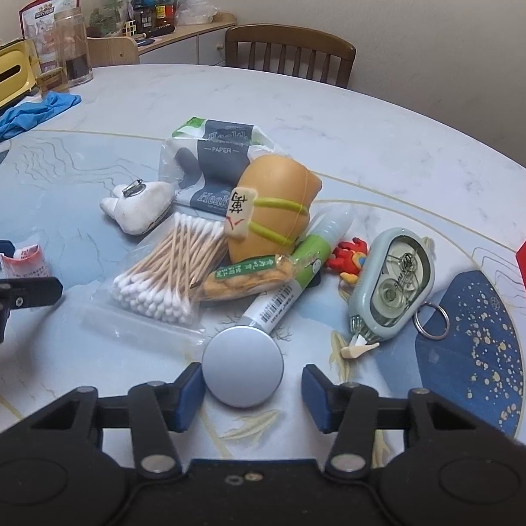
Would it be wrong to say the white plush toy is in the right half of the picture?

Yes.

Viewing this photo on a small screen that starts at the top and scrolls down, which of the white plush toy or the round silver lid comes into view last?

The round silver lid.

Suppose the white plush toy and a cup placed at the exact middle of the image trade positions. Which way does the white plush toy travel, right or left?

Right.

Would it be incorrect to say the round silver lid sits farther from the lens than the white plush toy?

Yes.

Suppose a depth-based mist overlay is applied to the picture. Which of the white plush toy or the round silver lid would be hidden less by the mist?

The round silver lid.

